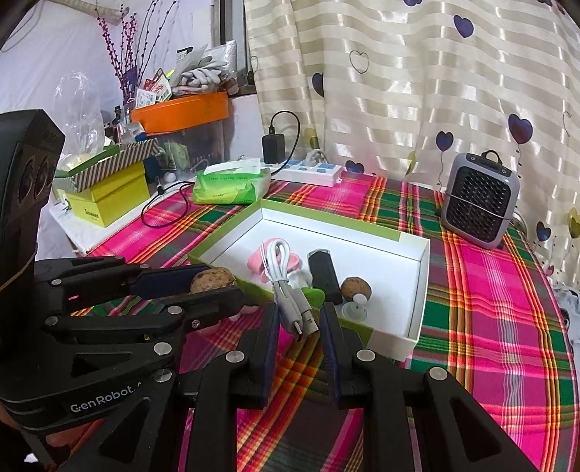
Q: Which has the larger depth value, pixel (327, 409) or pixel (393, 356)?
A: Pixel (393, 356)
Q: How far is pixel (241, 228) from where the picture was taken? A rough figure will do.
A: 326 millimetres
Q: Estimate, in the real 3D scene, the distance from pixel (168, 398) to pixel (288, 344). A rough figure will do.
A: 152 millimetres
